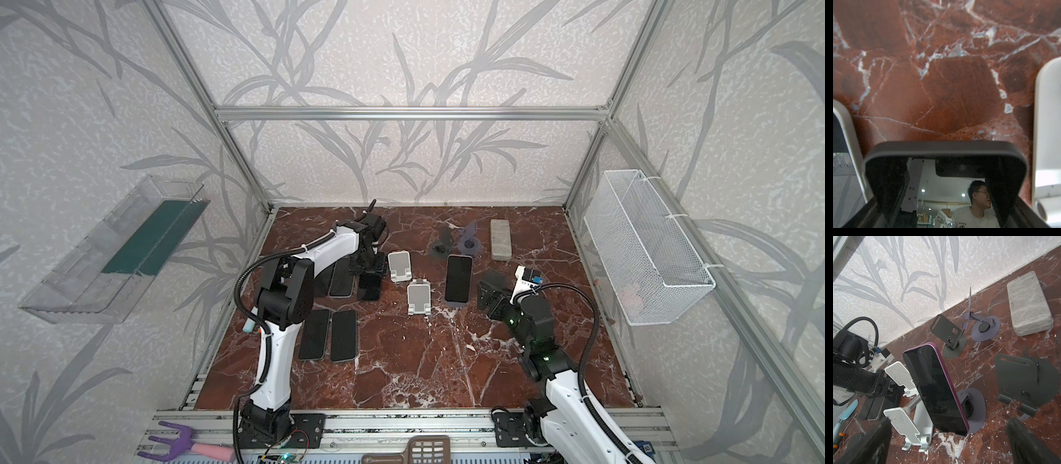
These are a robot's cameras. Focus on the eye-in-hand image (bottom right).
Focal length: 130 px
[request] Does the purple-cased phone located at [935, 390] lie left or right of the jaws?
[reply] Horizontally, the purple-cased phone located at [935, 390] is offset from the gripper to the left.
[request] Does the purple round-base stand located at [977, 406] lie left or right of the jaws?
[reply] Horizontally, the purple round-base stand located at [977, 406] is offset from the gripper to the right.
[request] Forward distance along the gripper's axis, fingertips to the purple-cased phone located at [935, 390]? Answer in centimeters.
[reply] The axial distance from the jaws to the purple-cased phone located at [935, 390] is 8.9 centimeters.
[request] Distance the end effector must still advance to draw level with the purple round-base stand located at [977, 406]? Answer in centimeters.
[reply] The gripper's remaining advance to be level with the purple round-base stand located at [977, 406] is 12.2 centimeters.
